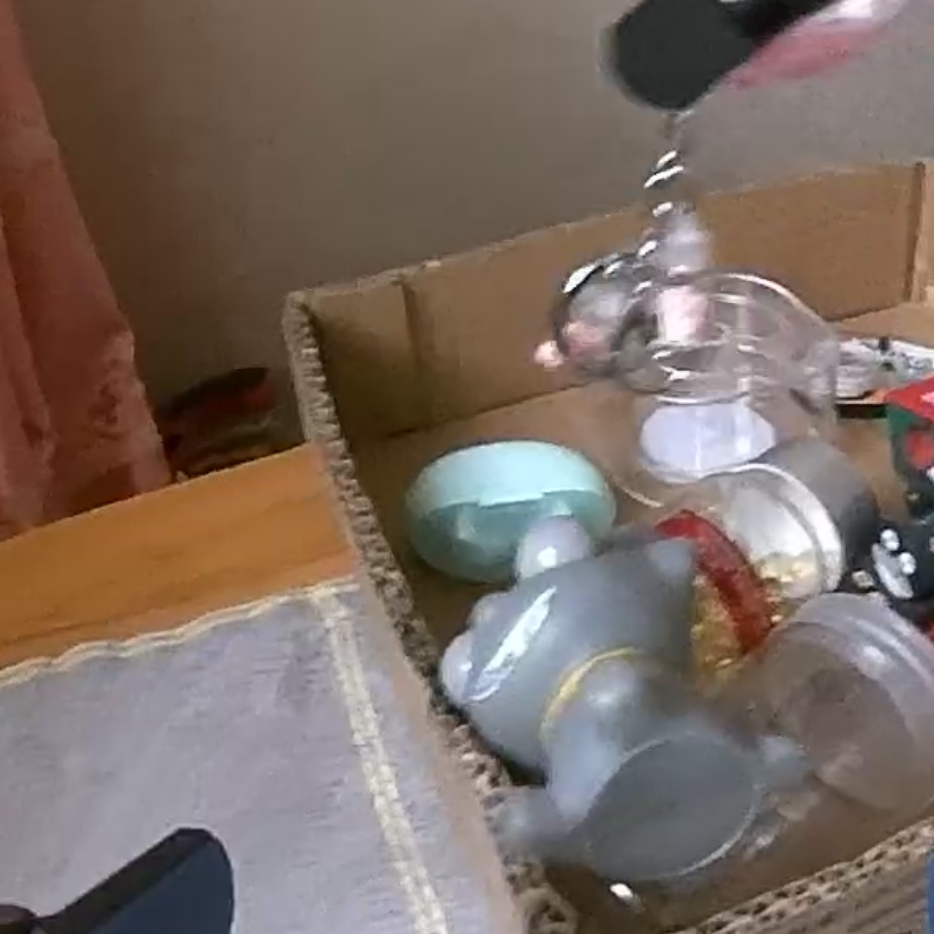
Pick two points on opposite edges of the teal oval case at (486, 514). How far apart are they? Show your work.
True size ~ 5.5 cm
Edge pixels: (412, 548), (594, 465)
Size in pixels = sqrt((594 - 412)**2 + (548 - 465)**2) = 200 px
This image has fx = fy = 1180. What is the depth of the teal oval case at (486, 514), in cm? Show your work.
Distance = focal length * true size / size in pixels = 1180 * 5.5 / 200 = 32.5 cm
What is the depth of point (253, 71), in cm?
74.2
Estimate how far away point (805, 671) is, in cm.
25.2
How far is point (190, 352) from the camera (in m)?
0.867
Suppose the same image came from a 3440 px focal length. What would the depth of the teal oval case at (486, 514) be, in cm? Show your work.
Distance = focal length * true size / size in pixels = 3440 * 5.5 / 200 = 94.6 cm
